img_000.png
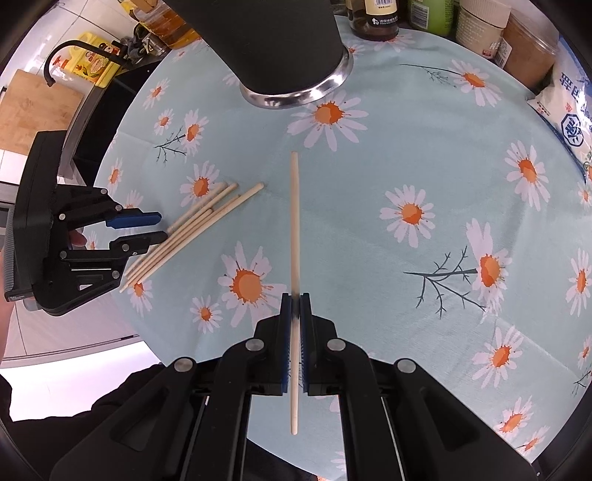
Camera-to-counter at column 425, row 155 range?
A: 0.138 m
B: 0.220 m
A: 0.138 m
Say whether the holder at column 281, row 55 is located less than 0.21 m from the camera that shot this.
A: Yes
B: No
A: Yes
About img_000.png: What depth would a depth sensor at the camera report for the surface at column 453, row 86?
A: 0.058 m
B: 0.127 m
B: 0.127 m
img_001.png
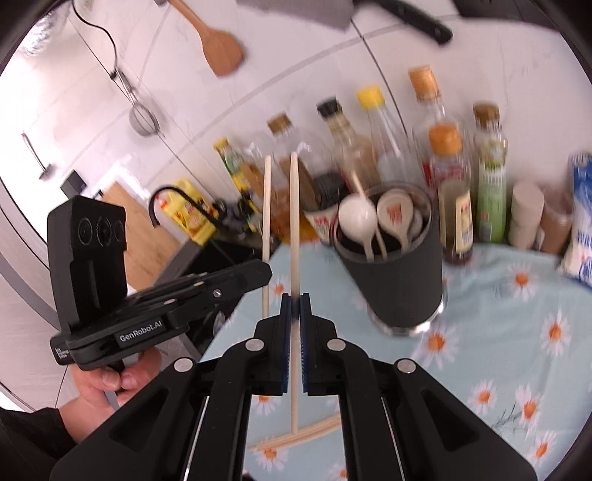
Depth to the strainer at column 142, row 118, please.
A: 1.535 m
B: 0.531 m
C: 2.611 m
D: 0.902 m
B: 0.531 m
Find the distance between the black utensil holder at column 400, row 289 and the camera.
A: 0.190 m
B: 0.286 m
A: 0.190 m
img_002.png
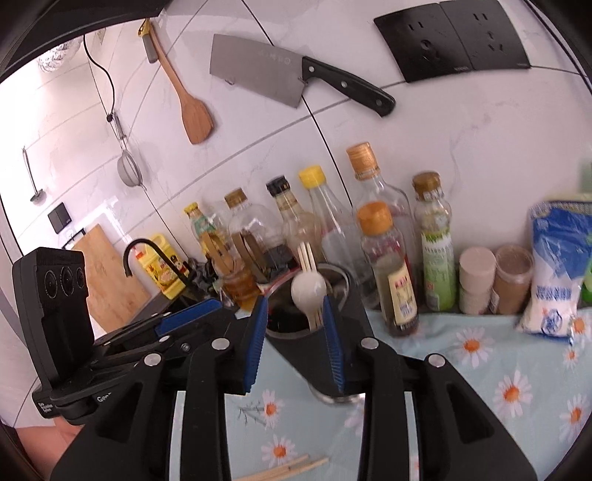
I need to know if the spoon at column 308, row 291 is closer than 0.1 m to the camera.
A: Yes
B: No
B: No
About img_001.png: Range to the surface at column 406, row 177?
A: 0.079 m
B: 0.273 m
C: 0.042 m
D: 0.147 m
B: 0.273 m
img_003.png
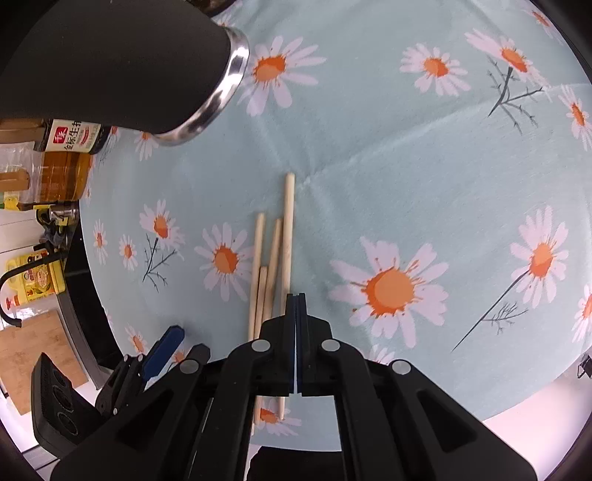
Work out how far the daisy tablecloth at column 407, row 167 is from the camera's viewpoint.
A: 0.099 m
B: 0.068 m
A: 0.099 m
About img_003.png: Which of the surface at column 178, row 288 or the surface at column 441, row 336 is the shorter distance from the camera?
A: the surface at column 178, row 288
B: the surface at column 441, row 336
B: the surface at column 441, row 336
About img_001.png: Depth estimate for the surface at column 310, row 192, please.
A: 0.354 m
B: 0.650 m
A: 0.354 m
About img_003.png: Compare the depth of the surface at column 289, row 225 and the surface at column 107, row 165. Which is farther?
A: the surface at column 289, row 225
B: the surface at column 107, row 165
B: the surface at column 107, row 165
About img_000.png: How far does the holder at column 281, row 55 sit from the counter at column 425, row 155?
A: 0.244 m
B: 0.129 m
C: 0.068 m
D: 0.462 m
B: 0.129 m
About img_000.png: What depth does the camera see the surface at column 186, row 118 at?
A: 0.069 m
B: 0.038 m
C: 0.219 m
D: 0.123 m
C: 0.219 m
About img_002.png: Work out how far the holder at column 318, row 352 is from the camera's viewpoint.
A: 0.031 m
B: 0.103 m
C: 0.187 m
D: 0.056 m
C: 0.187 m
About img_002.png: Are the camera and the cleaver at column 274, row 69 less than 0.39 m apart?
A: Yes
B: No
A: Yes
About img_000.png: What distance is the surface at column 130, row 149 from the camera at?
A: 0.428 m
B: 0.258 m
B: 0.258 m
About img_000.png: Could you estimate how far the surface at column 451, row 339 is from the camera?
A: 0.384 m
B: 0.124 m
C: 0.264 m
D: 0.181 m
B: 0.124 m
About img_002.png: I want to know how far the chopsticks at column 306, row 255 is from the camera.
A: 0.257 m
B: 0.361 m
A: 0.257 m
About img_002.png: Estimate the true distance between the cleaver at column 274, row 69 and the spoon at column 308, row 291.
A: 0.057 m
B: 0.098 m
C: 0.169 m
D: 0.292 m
D: 0.292 m
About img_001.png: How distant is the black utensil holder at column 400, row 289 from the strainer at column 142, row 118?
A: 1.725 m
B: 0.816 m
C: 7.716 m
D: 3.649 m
B: 0.816 m
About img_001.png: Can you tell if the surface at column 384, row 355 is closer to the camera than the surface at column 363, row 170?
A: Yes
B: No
A: Yes
